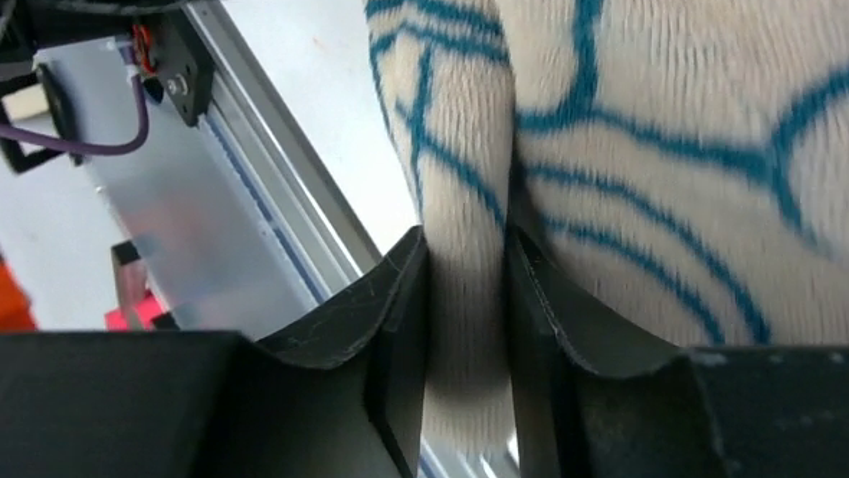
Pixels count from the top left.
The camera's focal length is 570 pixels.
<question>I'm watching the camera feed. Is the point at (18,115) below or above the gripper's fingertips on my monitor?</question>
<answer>Above</answer>
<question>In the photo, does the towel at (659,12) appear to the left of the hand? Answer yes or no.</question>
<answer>No</answer>
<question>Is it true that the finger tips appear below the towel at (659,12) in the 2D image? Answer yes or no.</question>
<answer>Yes</answer>
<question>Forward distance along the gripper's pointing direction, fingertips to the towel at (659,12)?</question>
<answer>8 millimetres</answer>
